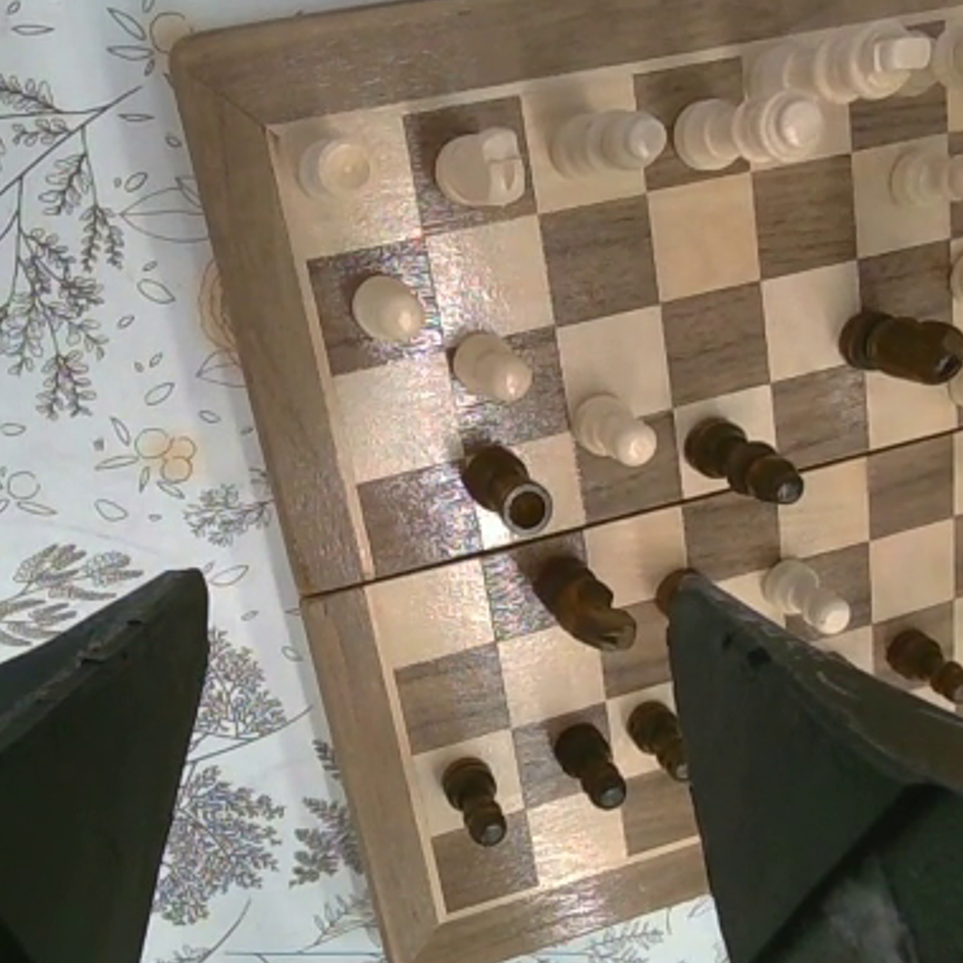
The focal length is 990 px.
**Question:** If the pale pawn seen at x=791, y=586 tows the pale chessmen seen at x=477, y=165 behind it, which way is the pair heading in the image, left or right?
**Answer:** right

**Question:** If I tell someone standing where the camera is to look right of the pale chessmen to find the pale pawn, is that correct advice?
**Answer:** yes

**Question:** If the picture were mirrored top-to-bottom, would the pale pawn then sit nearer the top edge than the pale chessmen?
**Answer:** yes

